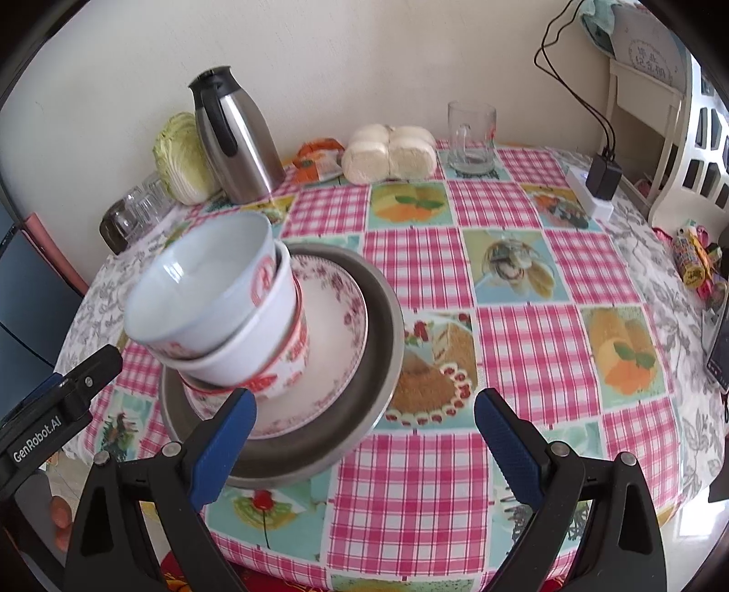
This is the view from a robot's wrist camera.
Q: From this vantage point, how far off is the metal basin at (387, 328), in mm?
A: 205 mm.
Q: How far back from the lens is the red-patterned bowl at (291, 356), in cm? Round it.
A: 17 cm.
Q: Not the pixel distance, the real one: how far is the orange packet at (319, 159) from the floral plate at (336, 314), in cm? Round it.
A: 32 cm.
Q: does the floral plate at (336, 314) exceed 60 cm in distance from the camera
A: No.
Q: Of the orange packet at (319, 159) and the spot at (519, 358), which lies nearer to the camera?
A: The spot at (519, 358).
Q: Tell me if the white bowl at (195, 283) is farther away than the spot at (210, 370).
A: Yes.
